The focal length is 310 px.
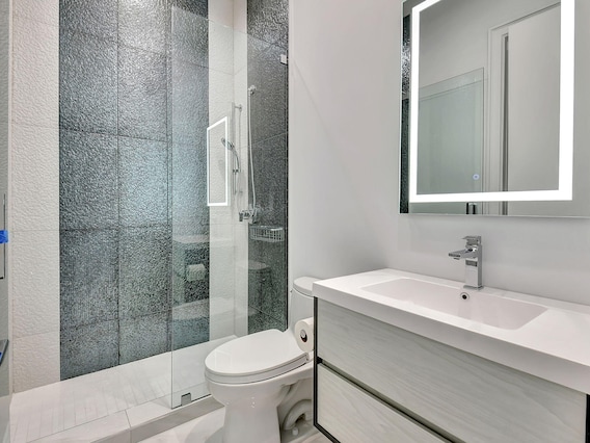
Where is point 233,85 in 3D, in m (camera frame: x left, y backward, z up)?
(0.38, -1.90, 0.83)

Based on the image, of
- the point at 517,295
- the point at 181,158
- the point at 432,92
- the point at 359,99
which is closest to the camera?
the point at 517,295

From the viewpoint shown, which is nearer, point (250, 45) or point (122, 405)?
point (122, 405)

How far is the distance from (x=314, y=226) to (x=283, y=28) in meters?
1.30

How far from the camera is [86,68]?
71.6 inches

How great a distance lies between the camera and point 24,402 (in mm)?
1585

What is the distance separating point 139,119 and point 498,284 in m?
2.11

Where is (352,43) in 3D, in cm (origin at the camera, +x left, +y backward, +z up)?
(-27, -150, 85)

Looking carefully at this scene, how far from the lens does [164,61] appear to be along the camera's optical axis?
6.87ft

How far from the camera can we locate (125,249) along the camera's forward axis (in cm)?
196

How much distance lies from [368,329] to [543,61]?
0.93m

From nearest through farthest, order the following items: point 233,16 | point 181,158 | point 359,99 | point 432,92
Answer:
point 432,92 < point 359,99 < point 181,158 < point 233,16

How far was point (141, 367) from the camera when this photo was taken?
1952 millimetres

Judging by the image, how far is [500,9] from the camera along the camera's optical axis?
1038mm

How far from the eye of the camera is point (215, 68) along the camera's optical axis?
1.82 meters

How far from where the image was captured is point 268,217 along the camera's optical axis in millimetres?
1990

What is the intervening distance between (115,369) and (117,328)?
25cm

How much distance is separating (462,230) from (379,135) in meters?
0.53

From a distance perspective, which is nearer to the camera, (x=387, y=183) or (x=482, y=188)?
(x=482, y=188)

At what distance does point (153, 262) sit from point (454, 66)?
1.96 m

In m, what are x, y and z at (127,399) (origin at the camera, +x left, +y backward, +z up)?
(0.91, -1.66, -0.97)

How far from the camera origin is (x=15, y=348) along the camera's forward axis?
167 centimetres
